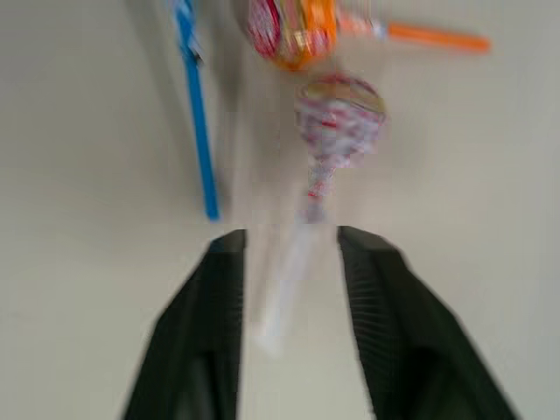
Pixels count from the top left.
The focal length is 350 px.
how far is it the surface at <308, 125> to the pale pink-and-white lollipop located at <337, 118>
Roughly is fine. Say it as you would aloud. one centimetre
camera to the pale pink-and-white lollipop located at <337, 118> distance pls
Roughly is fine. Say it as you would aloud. eleven centimetres
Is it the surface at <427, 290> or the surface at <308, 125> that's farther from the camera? the surface at <308, 125>
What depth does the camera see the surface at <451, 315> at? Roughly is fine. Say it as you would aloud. seven centimetres
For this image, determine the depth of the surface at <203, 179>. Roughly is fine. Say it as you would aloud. twelve centimetres
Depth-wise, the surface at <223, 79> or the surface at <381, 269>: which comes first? the surface at <381, 269>
